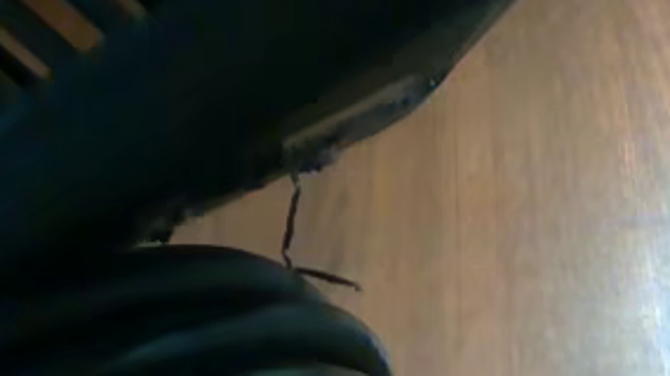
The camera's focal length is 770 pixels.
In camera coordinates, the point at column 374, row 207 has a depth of 51 cm.
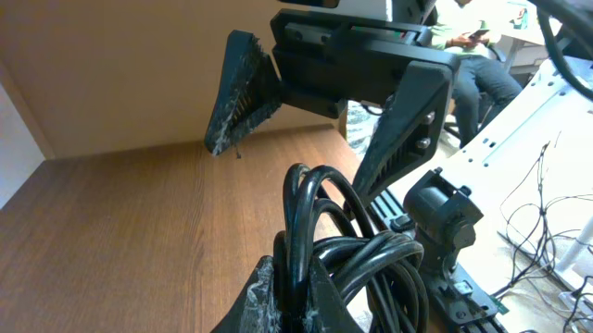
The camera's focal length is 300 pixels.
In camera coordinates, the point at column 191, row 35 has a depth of 72 cm.
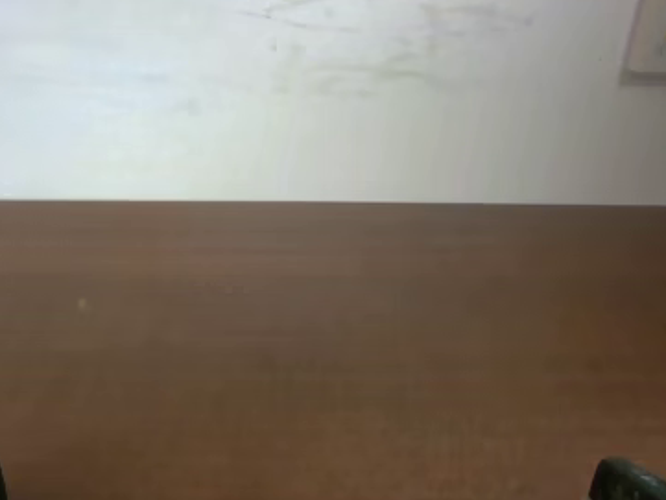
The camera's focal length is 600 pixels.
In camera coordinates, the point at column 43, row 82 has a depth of 55 cm.
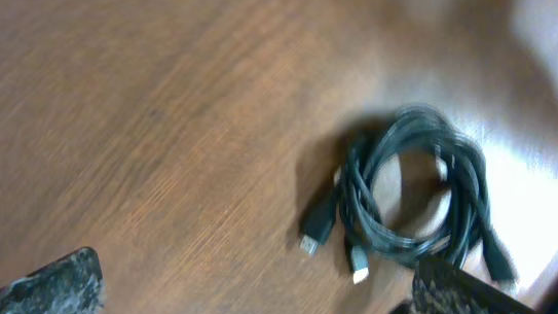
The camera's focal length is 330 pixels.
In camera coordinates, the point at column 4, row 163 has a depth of 22 cm.
